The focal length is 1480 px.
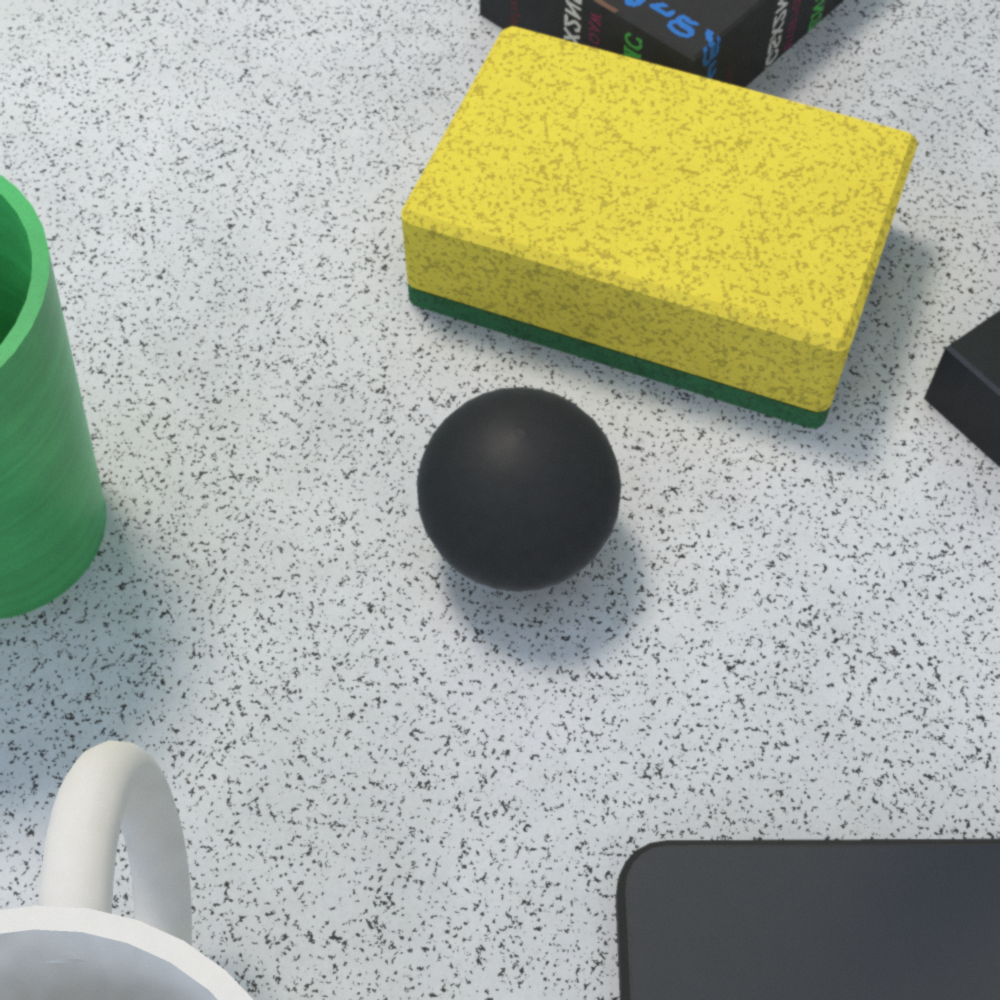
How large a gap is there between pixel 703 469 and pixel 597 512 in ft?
0.165

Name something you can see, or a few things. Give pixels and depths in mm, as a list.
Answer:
- ball (518,489): 288 mm

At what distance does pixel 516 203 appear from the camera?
334 mm

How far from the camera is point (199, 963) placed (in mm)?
185

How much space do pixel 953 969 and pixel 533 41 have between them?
23.0 cm

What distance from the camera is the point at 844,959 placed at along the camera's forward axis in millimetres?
273

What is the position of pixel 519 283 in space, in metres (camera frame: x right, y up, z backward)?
(0.004, 0.049, -0.337)

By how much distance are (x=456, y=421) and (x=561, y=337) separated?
6.0 centimetres

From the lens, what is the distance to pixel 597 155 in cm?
34.2

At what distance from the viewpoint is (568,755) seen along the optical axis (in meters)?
0.302

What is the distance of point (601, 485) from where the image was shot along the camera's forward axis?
296 millimetres

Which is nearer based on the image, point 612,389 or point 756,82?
point 612,389

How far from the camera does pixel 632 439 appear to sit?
13.43 inches

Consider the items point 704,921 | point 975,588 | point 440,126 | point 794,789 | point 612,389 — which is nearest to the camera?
point 704,921

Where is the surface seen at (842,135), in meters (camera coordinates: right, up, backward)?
(0.080, 0.085, -0.345)

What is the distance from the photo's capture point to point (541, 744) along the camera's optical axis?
0.303 metres

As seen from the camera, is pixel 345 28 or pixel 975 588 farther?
pixel 345 28

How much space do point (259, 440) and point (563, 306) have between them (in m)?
0.077
